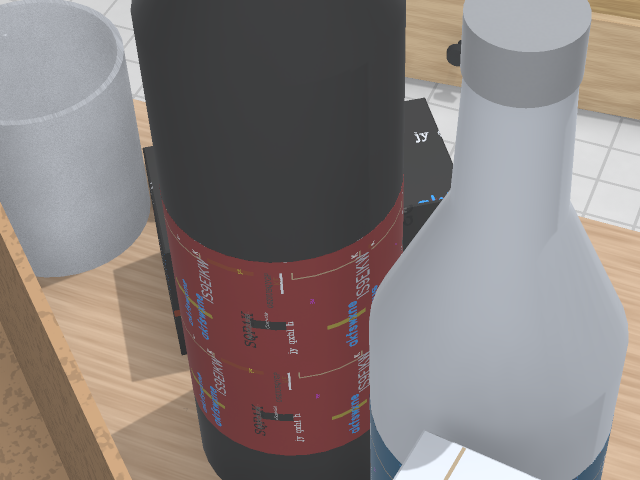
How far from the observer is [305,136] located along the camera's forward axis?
43.2 cm

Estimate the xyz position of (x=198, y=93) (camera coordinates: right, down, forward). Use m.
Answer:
(-0.037, -0.045, 0.424)

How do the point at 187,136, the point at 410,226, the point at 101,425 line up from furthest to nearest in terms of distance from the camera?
the point at 410,226
the point at 187,136
the point at 101,425

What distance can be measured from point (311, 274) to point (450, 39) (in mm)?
1176

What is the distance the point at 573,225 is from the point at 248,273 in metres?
0.141

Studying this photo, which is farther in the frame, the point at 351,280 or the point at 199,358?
the point at 199,358

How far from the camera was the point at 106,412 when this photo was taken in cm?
62.4

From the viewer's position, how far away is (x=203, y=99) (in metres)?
0.425

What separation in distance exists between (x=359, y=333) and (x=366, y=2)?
14.1cm

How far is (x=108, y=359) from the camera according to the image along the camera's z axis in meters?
0.644

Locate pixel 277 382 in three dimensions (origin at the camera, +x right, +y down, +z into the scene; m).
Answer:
(-0.016, 0.053, 0.522)

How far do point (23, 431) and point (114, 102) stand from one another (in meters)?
0.152

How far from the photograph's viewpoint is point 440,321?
380 mm

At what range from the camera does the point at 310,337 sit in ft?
1.653

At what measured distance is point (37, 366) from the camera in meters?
0.530

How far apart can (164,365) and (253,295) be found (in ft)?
0.544

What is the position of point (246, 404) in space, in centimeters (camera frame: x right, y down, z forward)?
(-2.8, 6.3, 53.8)

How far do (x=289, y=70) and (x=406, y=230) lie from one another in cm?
21.2

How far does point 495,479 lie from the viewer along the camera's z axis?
37.2 centimetres

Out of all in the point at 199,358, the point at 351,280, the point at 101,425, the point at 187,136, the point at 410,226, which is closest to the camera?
the point at 101,425

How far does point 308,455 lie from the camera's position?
1.830 ft

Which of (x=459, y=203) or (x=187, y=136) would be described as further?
(x=187, y=136)

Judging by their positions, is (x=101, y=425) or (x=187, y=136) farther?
(x=187, y=136)
